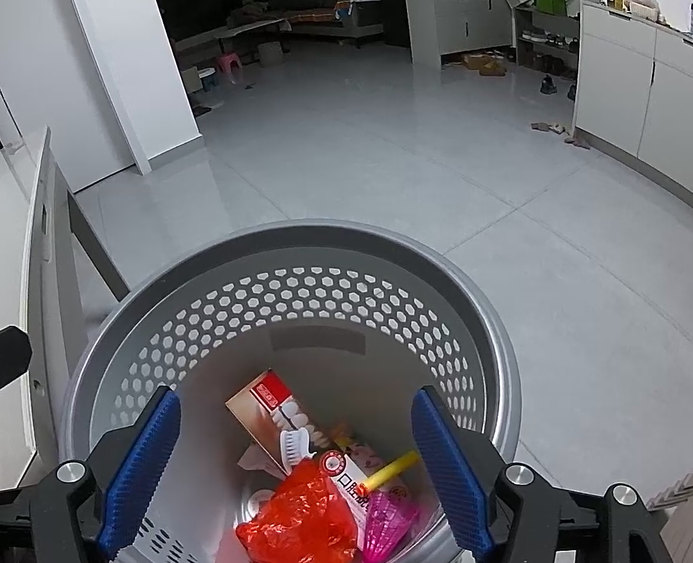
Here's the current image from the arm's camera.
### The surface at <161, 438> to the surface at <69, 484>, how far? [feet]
The distance is about 0.1 feet.

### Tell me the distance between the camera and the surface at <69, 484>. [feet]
It's roughly 0.2 feet from the lens.

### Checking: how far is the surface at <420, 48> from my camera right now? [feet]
The surface at <420, 48> sits about 9.9 feet away.

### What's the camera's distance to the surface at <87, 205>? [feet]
Looks like 6.5 feet.

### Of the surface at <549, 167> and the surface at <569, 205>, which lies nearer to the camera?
The surface at <569, 205> is closest.

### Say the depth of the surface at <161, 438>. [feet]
Somewhere near 0.3 feet.

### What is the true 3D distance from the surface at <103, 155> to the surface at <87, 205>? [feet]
Just about 1.3 feet.

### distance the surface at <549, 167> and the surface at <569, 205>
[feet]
1.1 feet or so.

